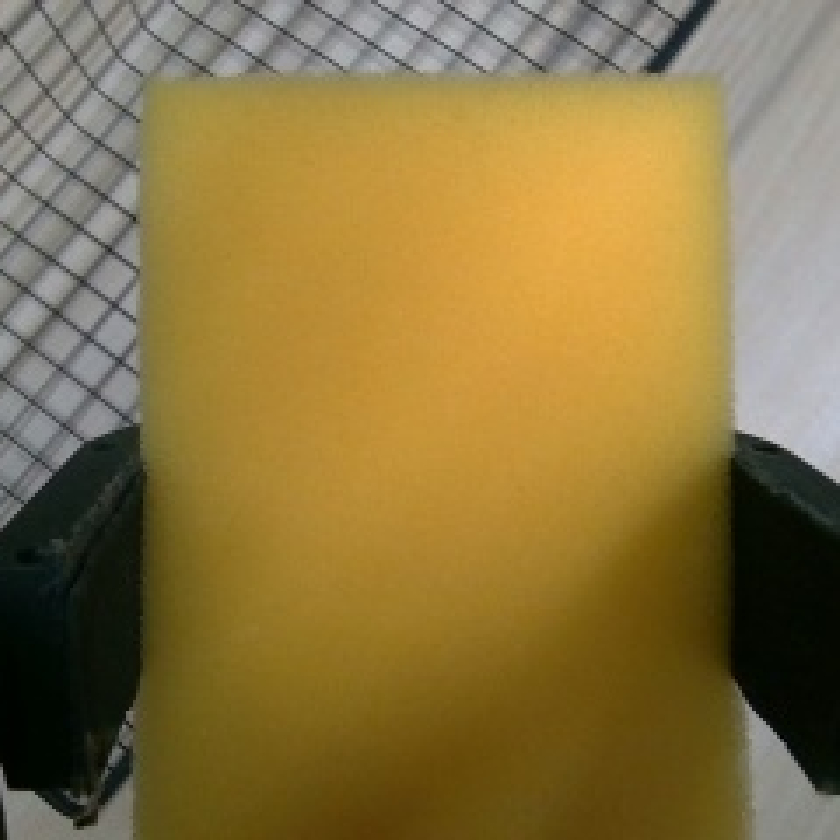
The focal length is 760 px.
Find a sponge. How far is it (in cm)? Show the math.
Location: (432, 456)
Edge pixels: (145, 458), (726, 458)
Size in the image = 726 - 145 = 581 px
Physical size ≈ 6.5 cm
Depth = focal length × physical size / size in the image = 760 × 6.5 / 581 = 8.5 cm
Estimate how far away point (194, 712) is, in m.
0.083
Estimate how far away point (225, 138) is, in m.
0.081
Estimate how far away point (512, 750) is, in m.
0.082
